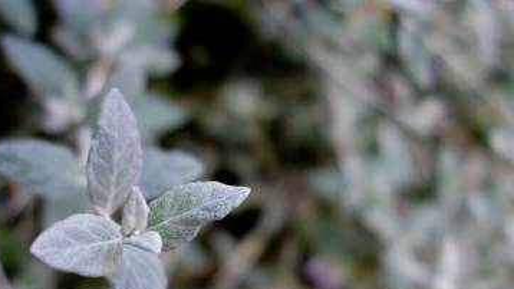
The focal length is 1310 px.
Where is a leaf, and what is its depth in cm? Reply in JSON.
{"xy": [114, 156], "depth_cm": 23.8}
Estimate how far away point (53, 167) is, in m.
0.28
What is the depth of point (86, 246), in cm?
22.6
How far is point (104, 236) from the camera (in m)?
0.23
